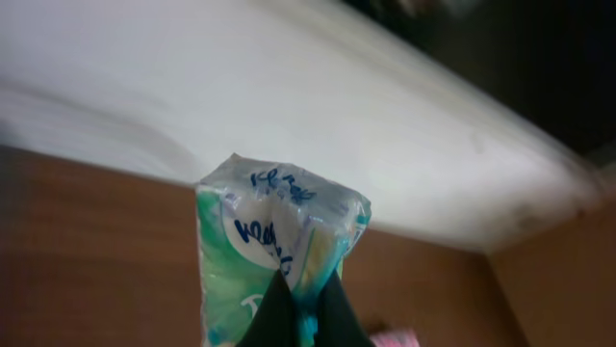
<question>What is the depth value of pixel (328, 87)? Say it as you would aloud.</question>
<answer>seventeen inches</answer>
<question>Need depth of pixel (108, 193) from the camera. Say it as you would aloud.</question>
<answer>nineteen inches</answer>
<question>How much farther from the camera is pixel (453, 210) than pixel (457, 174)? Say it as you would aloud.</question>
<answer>five inches</answer>
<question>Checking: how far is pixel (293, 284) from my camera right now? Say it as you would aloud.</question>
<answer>three inches</answer>
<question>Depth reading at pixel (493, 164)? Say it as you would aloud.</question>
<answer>twenty-six inches</answer>
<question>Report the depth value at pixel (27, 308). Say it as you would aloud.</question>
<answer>fourteen inches</answer>
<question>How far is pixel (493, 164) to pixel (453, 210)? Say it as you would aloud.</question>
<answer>eight inches</answer>
